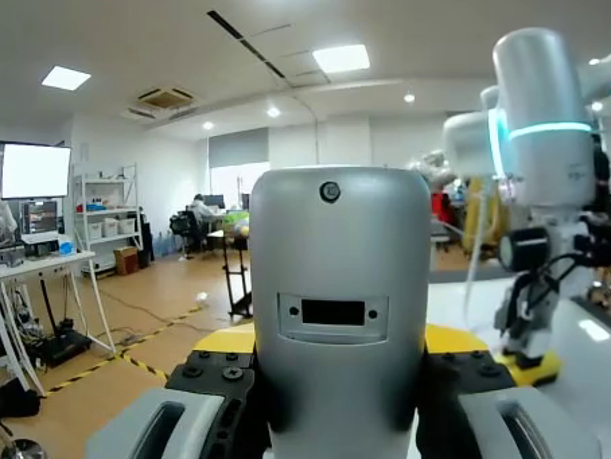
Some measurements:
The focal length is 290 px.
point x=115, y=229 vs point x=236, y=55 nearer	Point x=236, y=55
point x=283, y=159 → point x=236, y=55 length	2.62 m
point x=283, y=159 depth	5.21 m
